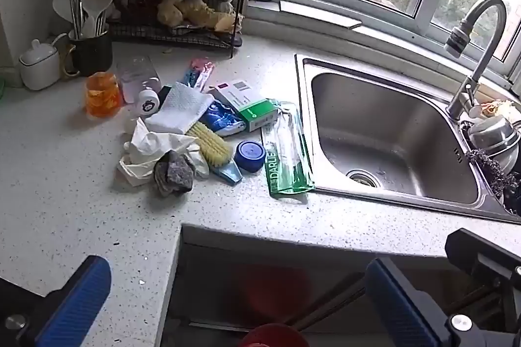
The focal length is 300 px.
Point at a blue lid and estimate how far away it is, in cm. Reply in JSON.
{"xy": [249, 155], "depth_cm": 41.1}
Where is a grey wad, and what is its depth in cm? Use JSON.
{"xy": [175, 174], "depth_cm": 35.4}
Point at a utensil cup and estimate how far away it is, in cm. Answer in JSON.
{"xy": [91, 51], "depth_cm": 48.4}
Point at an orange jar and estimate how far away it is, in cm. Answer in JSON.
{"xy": [103, 95], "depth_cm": 42.2}
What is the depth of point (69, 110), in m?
0.456
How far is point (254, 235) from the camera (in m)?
0.356
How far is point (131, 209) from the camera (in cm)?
35.6
